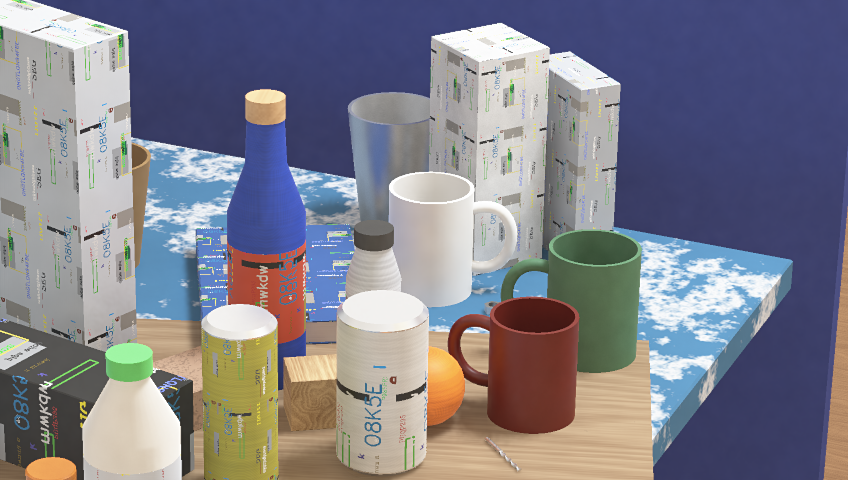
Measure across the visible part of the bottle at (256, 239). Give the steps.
Real span ≈ 5.9 cm
Edge pixels: (227, 239), (305, 239)
Apparent span = 305 − 227 = 78 px
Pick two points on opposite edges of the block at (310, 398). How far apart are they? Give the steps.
Real span ≈ 5.6 cm
Edge pixels: (310, 356), (310, 429)
Apparent span = 429 − 356 = 73 px
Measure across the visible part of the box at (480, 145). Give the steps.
Real span ≈ 10.1 cm
Edge pixels: (429, 144), (545, 147)
Apparent span = √((545 − 429)² + (147 − 144)²) = 116 px
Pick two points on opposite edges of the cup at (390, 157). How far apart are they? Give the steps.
Real span ≈ 6.5 cm
Edge pixels: (353, 157), (428, 157)
Apparent span = 428 − 353 = 75 px
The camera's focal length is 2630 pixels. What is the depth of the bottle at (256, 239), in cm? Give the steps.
Depth = focal length × real span ÷ apparent span = 2630 × 5.9 ÷ 78 = 198.9 cm
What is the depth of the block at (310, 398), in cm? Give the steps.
Depth = focal length × real span ÷ apparent span = 2630 × 5.6 ÷ 73 = 201.8 cm
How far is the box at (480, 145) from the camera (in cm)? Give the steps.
Depth = focal length × real span ÷ apparent span = 2630 × 10.1 ÷ 116 = 229.0 cm
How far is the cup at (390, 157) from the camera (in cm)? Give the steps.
Depth = focal length × real span ÷ apparent span = 2630 × 6.5 ÷ 75 = 227.9 cm
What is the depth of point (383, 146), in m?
2.26
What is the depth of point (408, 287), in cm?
217.1
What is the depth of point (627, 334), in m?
2.06
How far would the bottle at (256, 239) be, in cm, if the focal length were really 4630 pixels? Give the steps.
Depth = focal length × real span ÷ apparent span = 4630 × 5.9 ÷ 78 = 350.2 cm
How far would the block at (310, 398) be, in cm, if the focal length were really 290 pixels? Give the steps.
Depth = focal length × real span ÷ apparent span = 290 × 5.6 ÷ 73 = 22.2 cm
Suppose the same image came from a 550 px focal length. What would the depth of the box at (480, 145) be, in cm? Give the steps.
Depth = focal length × real span ÷ apparent span = 550 × 10.1 ÷ 116 = 47.9 cm
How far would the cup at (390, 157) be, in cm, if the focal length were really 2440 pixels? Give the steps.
Depth = focal length × real span ÷ apparent span = 2440 × 6.5 ÷ 75 = 211.5 cm
